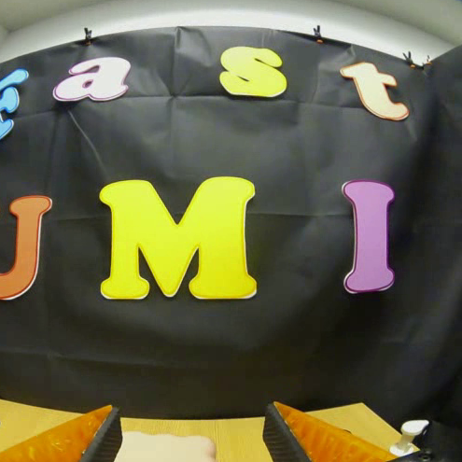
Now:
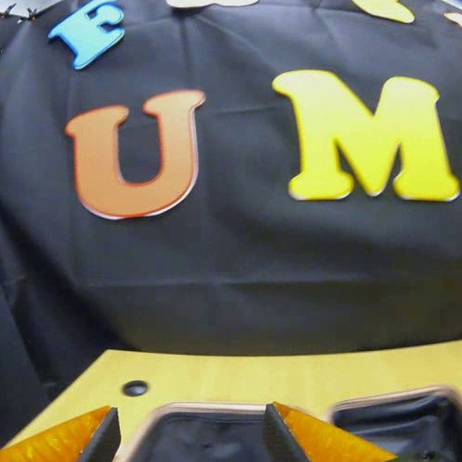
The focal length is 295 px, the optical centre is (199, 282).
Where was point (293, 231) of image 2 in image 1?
[103, 322]
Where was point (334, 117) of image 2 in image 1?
[142, 227]
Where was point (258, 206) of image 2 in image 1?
[78, 301]
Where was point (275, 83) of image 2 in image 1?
[102, 194]
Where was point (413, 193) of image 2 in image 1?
[206, 294]
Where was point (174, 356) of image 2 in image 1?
[23, 405]
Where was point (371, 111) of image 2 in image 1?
[176, 219]
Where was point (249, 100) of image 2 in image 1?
[83, 207]
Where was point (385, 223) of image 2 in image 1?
[179, 319]
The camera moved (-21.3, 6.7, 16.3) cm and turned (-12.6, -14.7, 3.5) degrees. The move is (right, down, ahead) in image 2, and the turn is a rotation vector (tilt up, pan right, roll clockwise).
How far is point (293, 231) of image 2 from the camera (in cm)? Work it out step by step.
Same point in image 1: (103, 322)
Lens distortion: too large to triangulate
Depth ~ 48.9 cm
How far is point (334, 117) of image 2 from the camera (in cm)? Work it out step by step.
Same point in image 1: (142, 227)
Lens distortion: too large to triangulate
Depth ~ 40.6 cm
